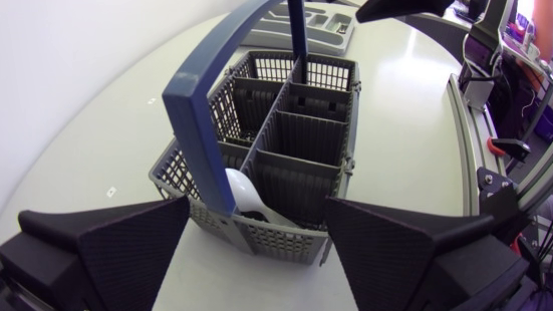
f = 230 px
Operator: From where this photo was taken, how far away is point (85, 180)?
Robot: 311 millimetres.
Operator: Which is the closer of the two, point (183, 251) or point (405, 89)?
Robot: Point (183, 251).
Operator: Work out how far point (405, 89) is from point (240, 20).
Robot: 419 millimetres.
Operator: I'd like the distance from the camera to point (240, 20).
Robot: 105 millimetres.
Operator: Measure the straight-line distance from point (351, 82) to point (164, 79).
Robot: 455 millimetres.
